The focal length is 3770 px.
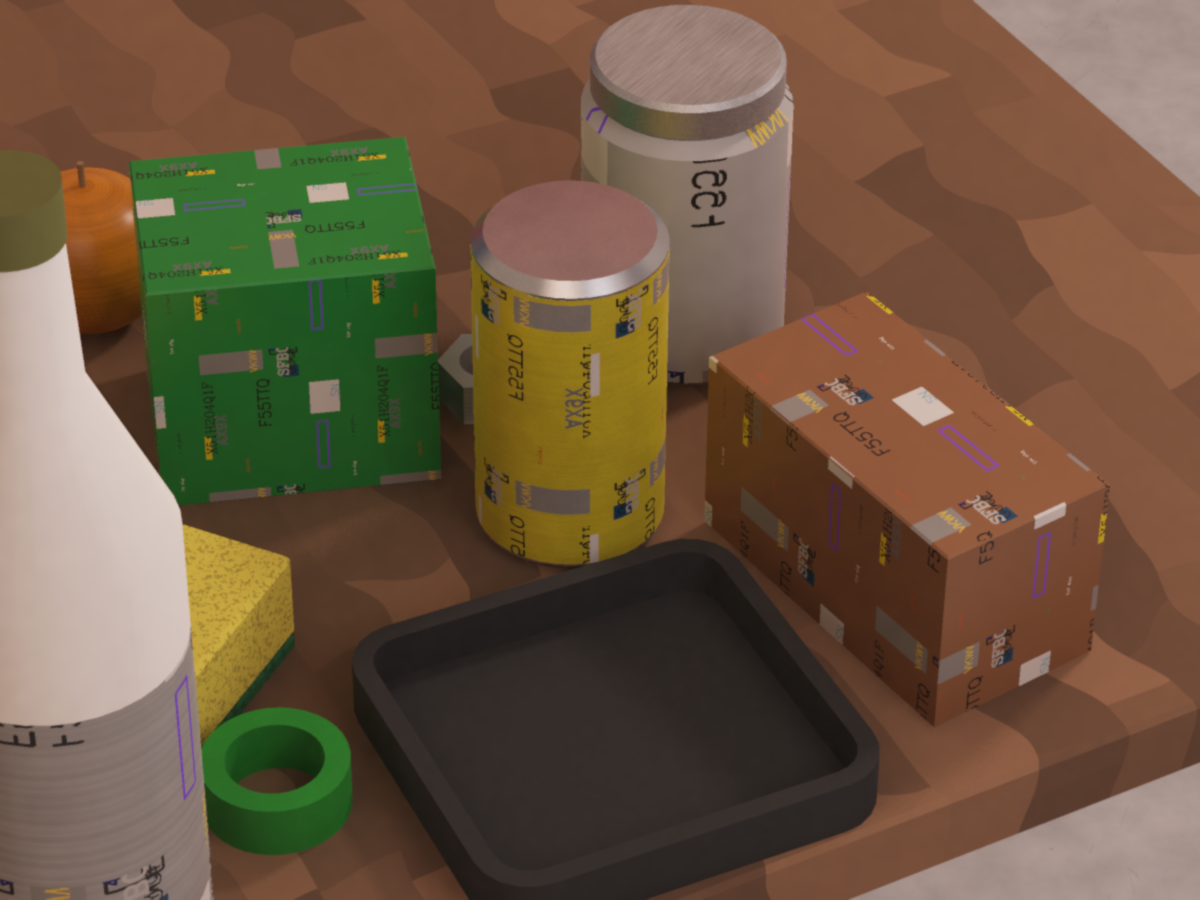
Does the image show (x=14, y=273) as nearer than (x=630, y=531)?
Yes

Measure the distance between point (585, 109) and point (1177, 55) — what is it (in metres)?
1.912

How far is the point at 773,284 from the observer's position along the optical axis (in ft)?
4.496

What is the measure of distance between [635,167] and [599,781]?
0.232 metres

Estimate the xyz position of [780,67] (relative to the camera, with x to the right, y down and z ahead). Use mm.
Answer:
(63, -134, 1326)

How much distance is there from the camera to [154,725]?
103.7cm

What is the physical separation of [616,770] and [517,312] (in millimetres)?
153

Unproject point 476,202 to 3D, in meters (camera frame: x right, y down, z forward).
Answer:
(-0.048, -0.097, 1.476)

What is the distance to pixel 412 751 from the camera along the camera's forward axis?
1200mm

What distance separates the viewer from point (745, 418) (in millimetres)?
1271

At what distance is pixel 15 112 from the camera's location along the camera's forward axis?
1524 millimetres

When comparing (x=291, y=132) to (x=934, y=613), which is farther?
(x=291, y=132)

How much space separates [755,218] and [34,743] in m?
0.414

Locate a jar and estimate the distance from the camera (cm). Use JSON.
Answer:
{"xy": [699, 165], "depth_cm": 131.6}

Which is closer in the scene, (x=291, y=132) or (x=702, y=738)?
(x=702, y=738)

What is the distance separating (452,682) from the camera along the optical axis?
1252 mm

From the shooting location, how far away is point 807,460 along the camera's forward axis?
1246mm

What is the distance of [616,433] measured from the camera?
4.154ft
